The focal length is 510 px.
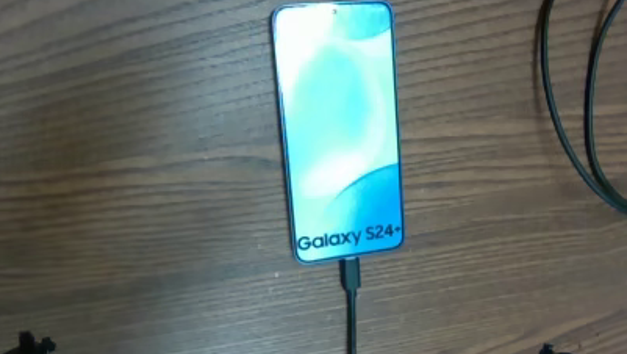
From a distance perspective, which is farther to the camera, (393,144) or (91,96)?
(393,144)

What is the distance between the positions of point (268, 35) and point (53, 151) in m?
0.14

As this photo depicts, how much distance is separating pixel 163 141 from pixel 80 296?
106 millimetres

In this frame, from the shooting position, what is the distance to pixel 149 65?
0.956ft

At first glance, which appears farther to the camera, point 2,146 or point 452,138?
point 452,138

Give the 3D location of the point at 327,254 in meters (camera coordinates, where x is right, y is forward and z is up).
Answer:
(0.009, 0.326, -0.050)

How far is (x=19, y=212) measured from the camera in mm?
283

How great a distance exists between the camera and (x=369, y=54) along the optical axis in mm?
315

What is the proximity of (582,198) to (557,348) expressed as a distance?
0.12m

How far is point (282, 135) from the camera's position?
12.27 inches

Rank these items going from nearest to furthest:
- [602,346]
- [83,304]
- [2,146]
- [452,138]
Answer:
[2,146]
[83,304]
[452,138]
[602,346]

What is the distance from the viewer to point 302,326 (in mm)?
338

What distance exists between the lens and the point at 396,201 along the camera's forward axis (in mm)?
333

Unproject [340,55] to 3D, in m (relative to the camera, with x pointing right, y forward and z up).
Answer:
(0.016, 0.311, 0.073)

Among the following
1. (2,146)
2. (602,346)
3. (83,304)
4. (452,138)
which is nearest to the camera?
(2,146)

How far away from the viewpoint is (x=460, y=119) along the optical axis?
347mm

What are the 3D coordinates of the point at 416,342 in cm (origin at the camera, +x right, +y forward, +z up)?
(7.4, 36.3, -11.9)

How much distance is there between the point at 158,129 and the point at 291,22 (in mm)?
100

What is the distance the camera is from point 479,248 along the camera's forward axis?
365 millimetres

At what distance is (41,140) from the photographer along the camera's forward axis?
281mm

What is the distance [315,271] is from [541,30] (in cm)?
22.4
